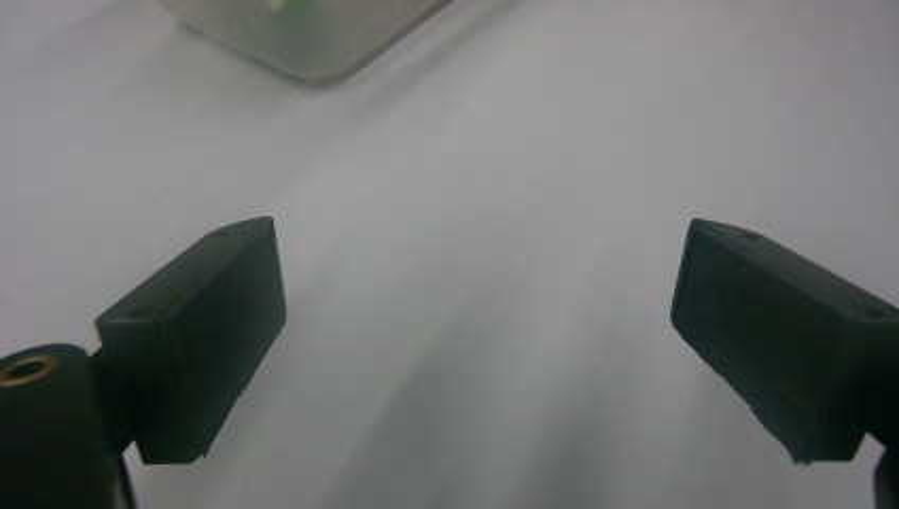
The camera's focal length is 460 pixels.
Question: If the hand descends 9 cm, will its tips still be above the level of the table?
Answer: no

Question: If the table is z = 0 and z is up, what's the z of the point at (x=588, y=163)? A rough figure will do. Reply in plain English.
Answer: The point at (x=588, y=163) is 0 cm above the table.

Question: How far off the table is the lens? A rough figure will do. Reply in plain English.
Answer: The camera is 13 cm above the table.

